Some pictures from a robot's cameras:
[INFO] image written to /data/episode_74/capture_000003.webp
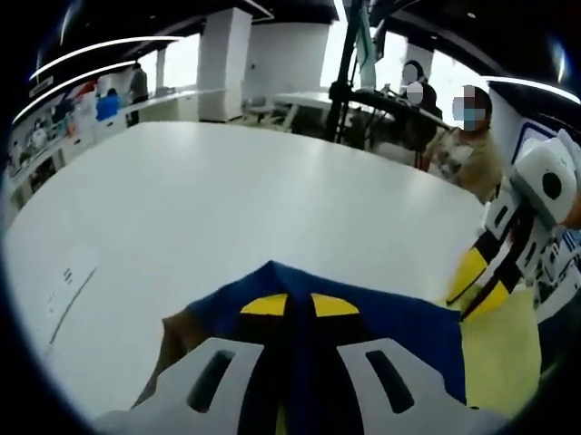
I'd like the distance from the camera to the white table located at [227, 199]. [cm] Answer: 20.5
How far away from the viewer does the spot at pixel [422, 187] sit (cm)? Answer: 31.6
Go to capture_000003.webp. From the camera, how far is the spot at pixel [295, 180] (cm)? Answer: 25.6
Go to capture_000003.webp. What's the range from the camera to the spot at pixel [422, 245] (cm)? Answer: 18.6
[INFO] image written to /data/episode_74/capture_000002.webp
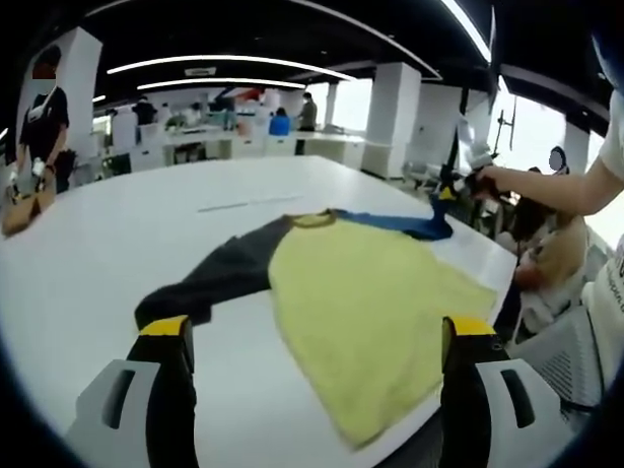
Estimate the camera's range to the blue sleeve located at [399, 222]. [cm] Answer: 53.3
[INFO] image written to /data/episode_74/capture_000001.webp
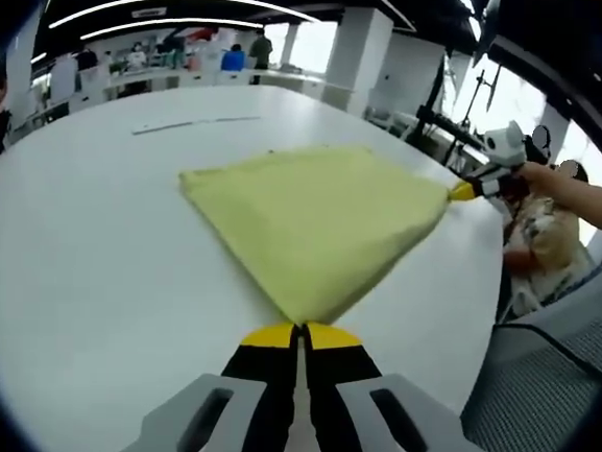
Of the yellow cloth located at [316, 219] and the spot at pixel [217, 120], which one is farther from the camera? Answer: spot at pixel [217, 120]
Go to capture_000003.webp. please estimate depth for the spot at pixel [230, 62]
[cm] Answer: 270.5
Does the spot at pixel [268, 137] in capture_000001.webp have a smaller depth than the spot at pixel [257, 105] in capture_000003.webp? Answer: Yes
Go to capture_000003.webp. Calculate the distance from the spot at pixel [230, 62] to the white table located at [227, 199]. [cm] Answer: 403.4
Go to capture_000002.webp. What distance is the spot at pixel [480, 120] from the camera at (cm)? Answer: 304.0
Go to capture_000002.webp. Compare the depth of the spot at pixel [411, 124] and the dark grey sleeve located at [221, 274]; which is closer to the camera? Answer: dark grey sleeve located at [221, 274]
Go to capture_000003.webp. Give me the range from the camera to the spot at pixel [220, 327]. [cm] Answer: 9.5
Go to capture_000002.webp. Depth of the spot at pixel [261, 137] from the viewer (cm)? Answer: 225.2
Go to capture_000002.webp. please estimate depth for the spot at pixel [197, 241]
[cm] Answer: 37.0
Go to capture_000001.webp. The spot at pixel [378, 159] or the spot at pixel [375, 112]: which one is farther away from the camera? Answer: spot at pixel [375, 112]
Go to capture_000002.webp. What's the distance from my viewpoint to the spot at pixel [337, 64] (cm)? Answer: 435.3
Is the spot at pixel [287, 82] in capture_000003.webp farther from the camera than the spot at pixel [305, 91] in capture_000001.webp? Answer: Yes
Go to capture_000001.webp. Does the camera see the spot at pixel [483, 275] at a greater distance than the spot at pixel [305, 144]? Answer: No
